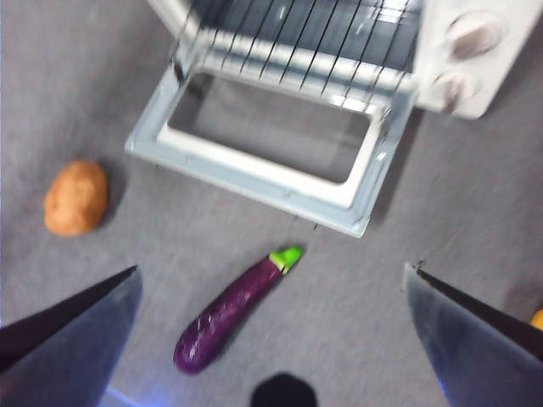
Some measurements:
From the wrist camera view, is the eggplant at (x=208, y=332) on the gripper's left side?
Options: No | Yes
Yes

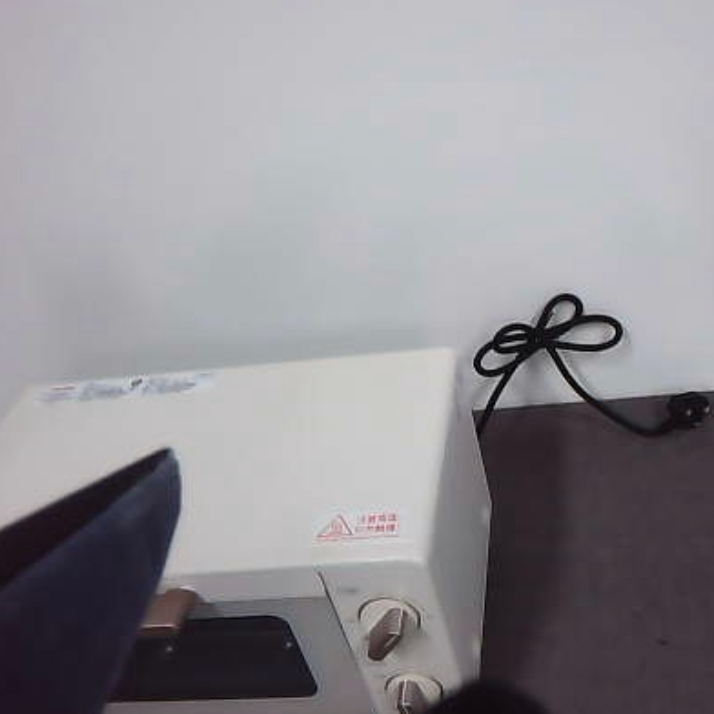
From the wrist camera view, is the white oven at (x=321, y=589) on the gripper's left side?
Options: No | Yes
Yes

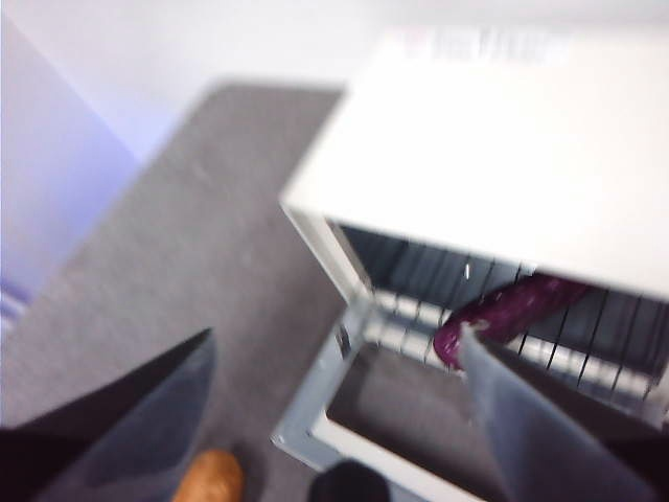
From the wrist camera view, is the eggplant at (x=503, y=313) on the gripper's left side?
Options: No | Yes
No

